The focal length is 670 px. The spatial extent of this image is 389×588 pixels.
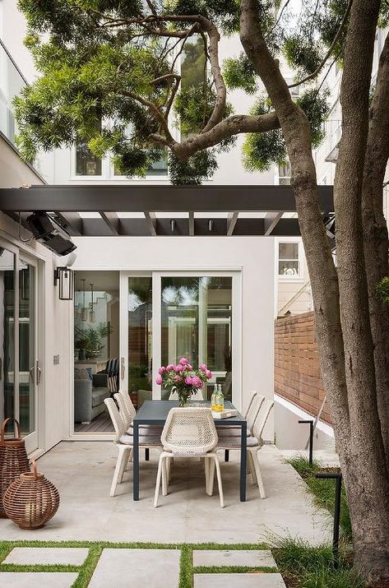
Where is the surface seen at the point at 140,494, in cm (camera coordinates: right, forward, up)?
(-49, 603, -180)

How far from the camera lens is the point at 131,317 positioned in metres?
9.02

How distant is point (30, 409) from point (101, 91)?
3.94m

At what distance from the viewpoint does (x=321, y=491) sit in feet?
19.4

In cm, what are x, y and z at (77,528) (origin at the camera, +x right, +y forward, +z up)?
(-85, 491, -171)

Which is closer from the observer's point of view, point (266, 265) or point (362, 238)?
point (362, 238)

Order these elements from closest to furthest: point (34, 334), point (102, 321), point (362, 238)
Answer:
point (362, 238), point (34, 334), point (102, 321)

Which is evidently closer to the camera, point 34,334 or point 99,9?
point 99,9

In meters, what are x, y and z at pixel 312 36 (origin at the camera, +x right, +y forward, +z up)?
(0.98, 5.59, 2.14)

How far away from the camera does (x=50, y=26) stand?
518 cm

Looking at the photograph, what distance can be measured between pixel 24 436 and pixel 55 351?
145cm

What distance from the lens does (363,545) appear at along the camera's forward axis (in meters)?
3.68

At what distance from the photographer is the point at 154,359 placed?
8.93 m

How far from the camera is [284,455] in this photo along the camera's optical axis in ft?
26.0

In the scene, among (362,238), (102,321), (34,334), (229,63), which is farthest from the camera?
(102,321)

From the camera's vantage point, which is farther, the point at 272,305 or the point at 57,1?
the point at 272,305

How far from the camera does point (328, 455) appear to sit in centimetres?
775

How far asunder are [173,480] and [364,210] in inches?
143

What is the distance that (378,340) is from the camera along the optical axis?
4.04 m

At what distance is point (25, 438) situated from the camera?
7.21 metres

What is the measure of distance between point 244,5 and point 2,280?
3.29 meters

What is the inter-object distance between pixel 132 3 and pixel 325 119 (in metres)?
1.94

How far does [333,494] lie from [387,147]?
9.70 feet
